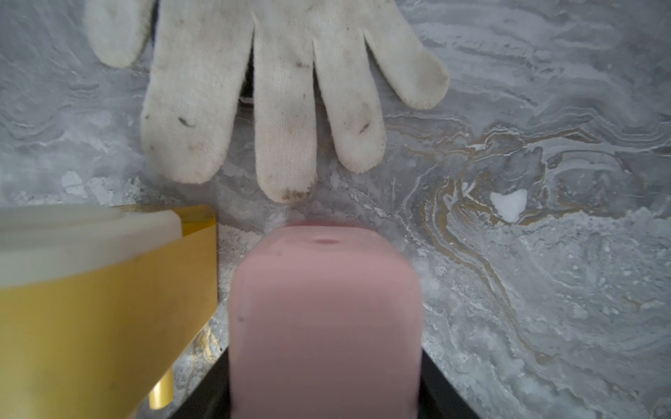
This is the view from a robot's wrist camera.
Prompt: my fingertips and the yellow sharpener at (101, 308), less than 0.1m apart? (yes/no)
Response: yes

